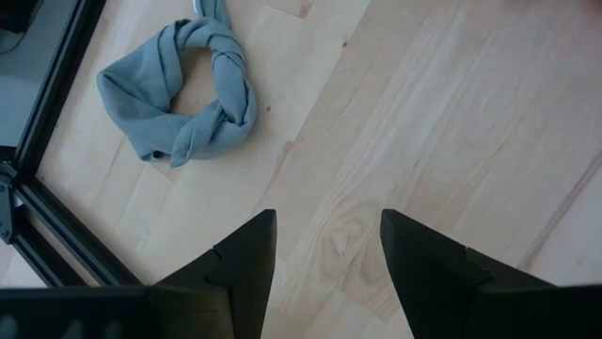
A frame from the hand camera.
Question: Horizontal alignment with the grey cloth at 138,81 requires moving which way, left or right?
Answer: Left

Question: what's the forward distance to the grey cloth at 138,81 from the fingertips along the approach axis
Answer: ~21.1cm

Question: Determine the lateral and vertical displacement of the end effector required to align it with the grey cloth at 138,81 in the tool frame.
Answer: 17.2cm to the left and 3.8cm up

